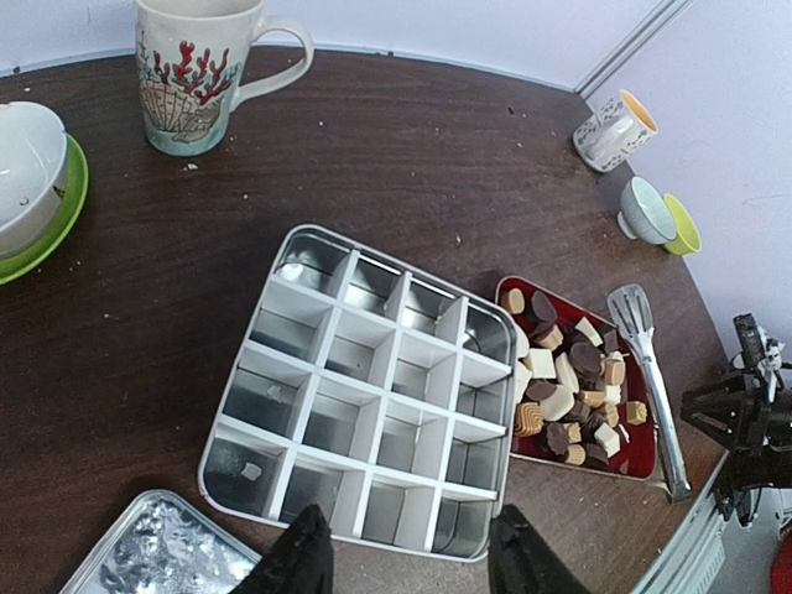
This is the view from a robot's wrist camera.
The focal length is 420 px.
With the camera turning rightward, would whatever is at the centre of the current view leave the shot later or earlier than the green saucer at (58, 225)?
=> later
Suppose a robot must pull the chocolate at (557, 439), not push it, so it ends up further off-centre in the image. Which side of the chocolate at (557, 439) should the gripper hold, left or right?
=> right
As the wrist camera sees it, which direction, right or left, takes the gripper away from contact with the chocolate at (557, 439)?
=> left
